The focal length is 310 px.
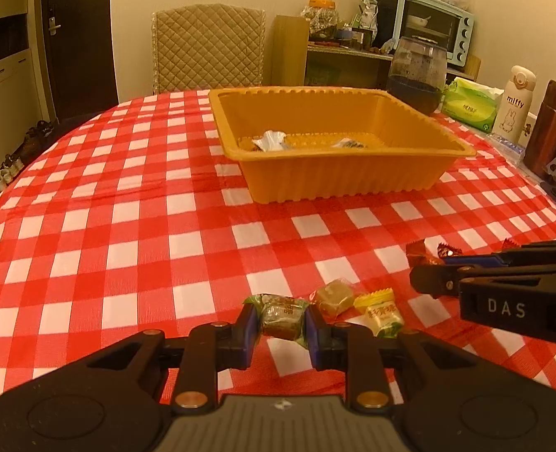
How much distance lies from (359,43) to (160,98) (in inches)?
34.28

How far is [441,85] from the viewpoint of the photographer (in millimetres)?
543

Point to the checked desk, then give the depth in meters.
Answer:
(125, 243), 0.241 meters

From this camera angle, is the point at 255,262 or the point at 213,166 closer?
the point at 255,262

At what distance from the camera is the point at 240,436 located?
48 mm

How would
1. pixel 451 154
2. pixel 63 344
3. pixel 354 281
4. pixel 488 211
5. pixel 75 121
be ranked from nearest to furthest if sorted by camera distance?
pixel 63 344
pixel 354 281
pixel 451 154
pixel 488 211
pixel 75 121

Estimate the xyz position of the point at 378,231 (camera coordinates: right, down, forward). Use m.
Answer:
(0.092, 0.005, 0.275)

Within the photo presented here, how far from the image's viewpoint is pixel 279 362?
174 millimetres

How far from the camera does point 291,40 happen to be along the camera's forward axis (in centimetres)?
104.0

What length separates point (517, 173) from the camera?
16.18 inches

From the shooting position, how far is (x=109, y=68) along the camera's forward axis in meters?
2.29

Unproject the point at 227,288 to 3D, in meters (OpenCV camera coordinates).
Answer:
(-0.036, 0.044, 0.216)

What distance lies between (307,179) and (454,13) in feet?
4.60

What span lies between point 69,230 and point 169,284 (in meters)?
0.13

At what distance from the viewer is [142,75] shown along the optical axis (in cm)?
118.2

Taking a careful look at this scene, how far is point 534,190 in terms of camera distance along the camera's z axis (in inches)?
14.92

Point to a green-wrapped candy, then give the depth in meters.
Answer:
(283, 316), 0.141 meters

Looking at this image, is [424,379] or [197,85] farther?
[197,85]

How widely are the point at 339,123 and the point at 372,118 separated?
56mm
